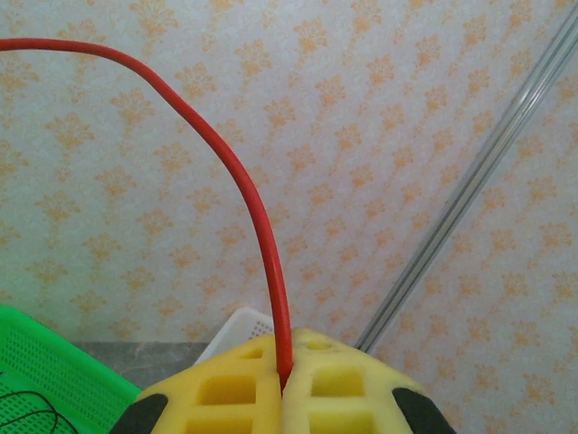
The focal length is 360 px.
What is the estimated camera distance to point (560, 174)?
0.67 meters

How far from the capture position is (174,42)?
1.571 feet

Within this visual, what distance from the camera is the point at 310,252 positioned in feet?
2.54

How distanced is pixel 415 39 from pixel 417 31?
12 millimetres

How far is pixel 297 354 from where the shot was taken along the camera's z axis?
7.7 cm

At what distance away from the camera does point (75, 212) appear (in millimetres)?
550

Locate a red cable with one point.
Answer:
(258, 217)

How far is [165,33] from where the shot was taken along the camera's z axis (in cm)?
46.9

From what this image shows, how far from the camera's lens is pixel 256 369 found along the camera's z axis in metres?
0.07

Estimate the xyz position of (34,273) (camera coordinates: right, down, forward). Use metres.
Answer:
(-0.419, 0.093, 0.576)

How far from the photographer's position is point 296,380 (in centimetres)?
6.6

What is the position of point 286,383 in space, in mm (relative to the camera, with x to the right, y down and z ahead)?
(-1, 31, 66)

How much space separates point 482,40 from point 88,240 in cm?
77.3

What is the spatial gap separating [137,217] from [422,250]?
0.65m

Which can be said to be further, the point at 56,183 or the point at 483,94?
the point at 483,94

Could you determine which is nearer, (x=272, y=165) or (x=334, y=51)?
(x=334, y=51)

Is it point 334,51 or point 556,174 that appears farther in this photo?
point 556,174

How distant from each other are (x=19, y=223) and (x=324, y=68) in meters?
0.53
